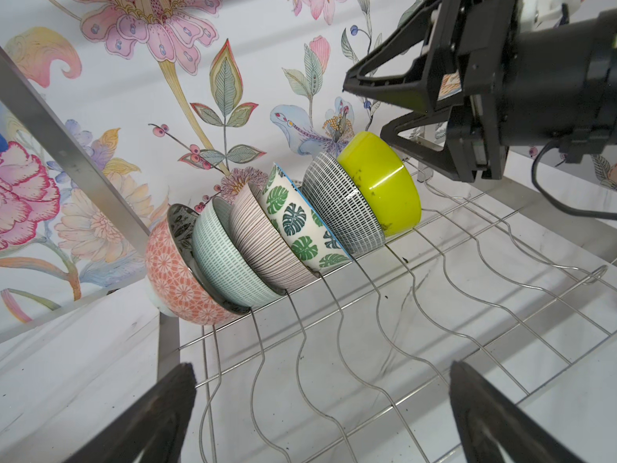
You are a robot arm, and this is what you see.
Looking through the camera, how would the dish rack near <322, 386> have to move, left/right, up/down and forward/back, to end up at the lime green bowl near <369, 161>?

right 4.4 centimeters, up 19.1 centimeters and forward 0.9 centimeters

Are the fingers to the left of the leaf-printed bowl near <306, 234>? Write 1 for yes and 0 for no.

0

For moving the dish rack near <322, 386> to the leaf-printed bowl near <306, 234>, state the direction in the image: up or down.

up

